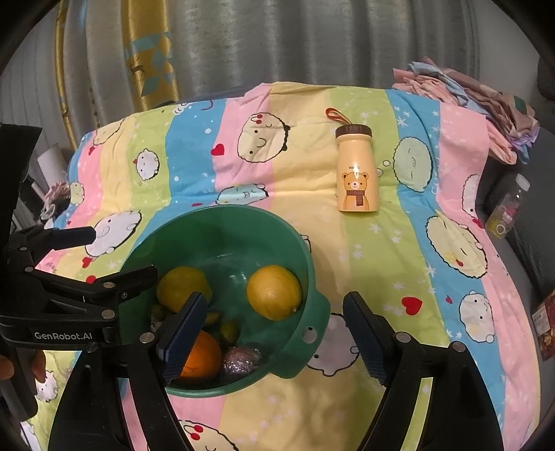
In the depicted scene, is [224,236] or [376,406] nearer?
[376,406]

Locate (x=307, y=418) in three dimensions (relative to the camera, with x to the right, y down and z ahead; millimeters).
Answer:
(28, 162, 138)

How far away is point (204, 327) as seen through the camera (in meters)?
0.20

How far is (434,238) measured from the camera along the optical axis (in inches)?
11.38

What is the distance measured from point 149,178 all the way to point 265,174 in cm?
28.0

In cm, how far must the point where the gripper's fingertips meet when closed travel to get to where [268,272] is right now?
7.8

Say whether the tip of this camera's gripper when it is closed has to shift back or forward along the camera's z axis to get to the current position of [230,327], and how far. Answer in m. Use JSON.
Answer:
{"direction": "forward", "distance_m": 0.074}

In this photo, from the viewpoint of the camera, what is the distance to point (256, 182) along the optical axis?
0.40 metres

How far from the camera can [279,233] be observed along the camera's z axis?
221 millimetres

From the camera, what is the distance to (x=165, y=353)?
6.6 cm

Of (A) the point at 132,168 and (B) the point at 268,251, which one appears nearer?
(B) the point at 268,251

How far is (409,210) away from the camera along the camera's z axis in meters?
0.34

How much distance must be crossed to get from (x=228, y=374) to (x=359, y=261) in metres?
0.21

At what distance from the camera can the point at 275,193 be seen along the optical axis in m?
0.41

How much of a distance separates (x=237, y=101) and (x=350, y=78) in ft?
1.77

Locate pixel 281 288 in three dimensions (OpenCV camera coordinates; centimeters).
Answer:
(0.5, 4.8, 19.6)

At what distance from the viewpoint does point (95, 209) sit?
0.44 metres

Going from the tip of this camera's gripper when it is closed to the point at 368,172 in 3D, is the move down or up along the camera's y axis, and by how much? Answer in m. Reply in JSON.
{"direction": "up", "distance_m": 0.133}

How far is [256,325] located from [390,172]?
13.52 inches

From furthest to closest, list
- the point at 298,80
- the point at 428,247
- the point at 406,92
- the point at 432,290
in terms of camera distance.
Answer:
the point at 298,80 → the point at 406,92 → the point at 428,247 → the point at 432,290

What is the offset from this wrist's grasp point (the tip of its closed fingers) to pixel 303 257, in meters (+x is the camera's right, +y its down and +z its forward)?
(0.023, -0.019, 0.056)

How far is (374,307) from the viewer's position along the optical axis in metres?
0.21

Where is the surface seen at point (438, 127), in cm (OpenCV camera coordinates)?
(32.4, -21.7, 29.0)

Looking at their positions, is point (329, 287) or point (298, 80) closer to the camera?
point (329, 287)

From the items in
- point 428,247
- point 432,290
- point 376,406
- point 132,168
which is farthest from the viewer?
point 132,168

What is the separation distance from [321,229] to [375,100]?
0.929 ft

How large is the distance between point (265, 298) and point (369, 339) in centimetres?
12.9
